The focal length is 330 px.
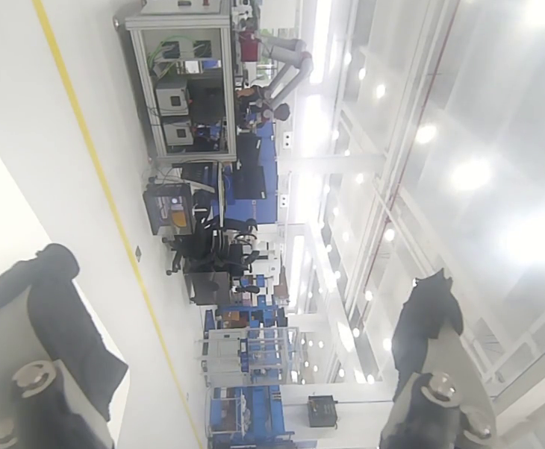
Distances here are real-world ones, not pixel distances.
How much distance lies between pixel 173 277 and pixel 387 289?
169.72 inches

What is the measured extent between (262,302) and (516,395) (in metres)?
3.929

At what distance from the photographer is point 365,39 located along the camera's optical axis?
6397mm

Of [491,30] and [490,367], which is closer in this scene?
[491,30]

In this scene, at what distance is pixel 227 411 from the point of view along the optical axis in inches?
219.70

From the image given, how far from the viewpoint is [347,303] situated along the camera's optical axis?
695.5cm

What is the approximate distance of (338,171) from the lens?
20.907 feet

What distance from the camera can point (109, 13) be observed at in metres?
2.540

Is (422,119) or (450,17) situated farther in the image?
(422,119)

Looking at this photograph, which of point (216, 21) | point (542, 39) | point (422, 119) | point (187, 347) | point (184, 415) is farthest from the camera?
point (422, 119)

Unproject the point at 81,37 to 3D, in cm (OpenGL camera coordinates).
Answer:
(-116.0, 108.2, -210.1)

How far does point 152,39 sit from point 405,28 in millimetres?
4046

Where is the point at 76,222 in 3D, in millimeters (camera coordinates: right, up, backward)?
(-1157, -10, -1893)

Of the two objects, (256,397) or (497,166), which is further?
(256,397)

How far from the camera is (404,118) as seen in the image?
5424mm

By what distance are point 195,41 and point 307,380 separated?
6.331 m

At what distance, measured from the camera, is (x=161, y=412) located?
314.0cm

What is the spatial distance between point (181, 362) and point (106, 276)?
2.349 m

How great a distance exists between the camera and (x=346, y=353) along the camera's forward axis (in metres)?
6.705

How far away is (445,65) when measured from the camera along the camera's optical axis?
15.817 ft

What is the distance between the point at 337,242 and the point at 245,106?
388.8 centimetres

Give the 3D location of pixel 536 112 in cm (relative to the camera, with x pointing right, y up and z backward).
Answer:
(254.6, 101.9, -363.3)

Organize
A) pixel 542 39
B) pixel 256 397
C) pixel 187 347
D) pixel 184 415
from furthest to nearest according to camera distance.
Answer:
1. pixel 256 397
2. pixel 187 347
3. pixel 184 415
4. pixel 542 39
